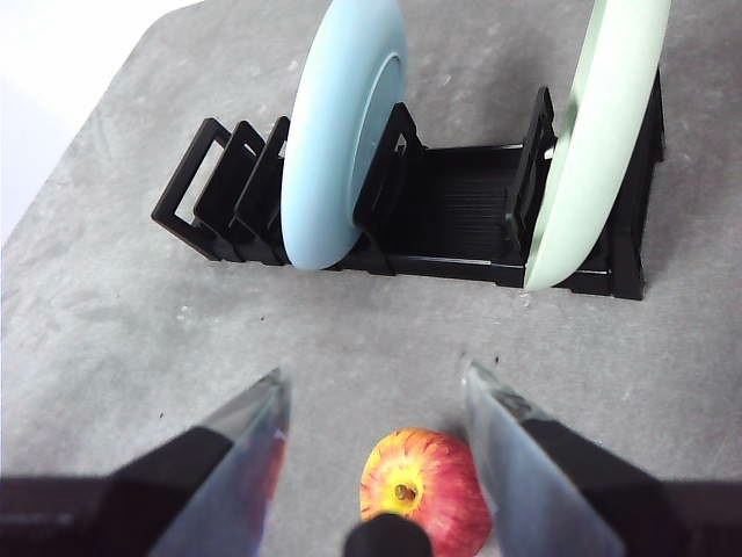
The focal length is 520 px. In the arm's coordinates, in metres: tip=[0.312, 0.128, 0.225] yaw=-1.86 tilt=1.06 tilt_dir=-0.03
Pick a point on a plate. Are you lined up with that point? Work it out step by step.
Plate: at (351, 86)
Spot straight below the gripper: (535, 532)
Error right in the image: about -0.036 m
Error up in the image: about 0.197 m
Image right, in the arm's axes = (cos(yaw), sin(yaw)) = (cos(-1.86), sin(-1.86)) = (-0.285, -0.958)
Image up, in the arm's axes = (-sin(yaw), cos(yaw)) = (0.958, -0.285)
Move = error right * image right + error up * image up = -0.036 * (-0.285, -0.958) + 0.197 * (0.958, -0.285) = (0.199, -0.022) m
Target = tip + move = (0.312, 0.128) + (0.199, -0.022) = (0.511, 0.106) m
Length of the move = sqrt(0.199^2 + (-0.022)^2) = 0.200 m
Lined up (within 0.02 m)? 0.200 >= 0.02, so no
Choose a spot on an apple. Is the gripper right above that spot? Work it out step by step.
Apple: at (419, 476)
Spot straight below the gripper: (535, 532)
Error right in the image: about -0.044 m
Error up in the image: about 0.018 m
Image right, in the arm's axes = (cos(yaw), sin(yaw)) = (cos(-1.86), sin(-1.86)) = (-0.285, -0.958)
Image up, in the arm's axes = (-sin(yaw), cos(yaw)) = (0.958, -0.285)
Move = error right * image right + error up * image up = -0.044 * (-0.285, -0.958) + 0.018 * (0.958, -0.285) = (0.030, 0.037) m
Target = tip + move = (0.312, 0.128) + (0.030, 0.037) = (0.342, 0.165) m
Length of the move = sqrt(0.030^2 + 0.037^2) = 0.048 m
Lined up (within 0.02 m)? 0.048 >= 0.02, so no
